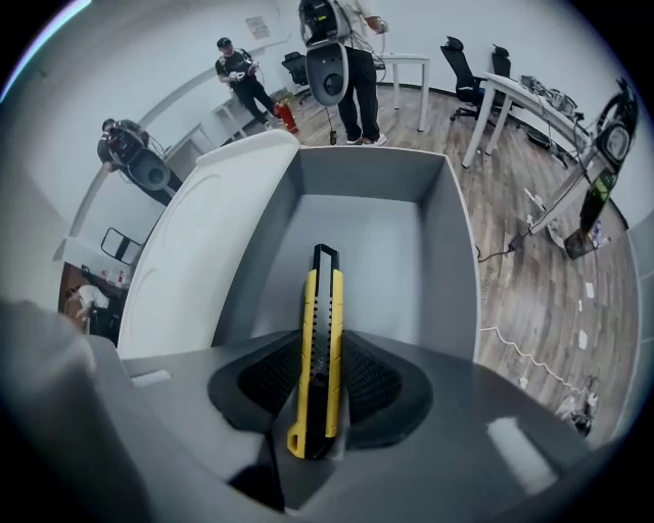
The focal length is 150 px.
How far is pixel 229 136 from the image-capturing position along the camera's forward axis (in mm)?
2082

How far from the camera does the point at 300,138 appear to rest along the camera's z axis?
4.936 feet

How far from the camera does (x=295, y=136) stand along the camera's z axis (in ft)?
5.122

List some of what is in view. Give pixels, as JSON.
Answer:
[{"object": "utility knife", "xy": [320, 346]}]

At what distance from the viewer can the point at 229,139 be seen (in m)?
2.117

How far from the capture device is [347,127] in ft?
3.493
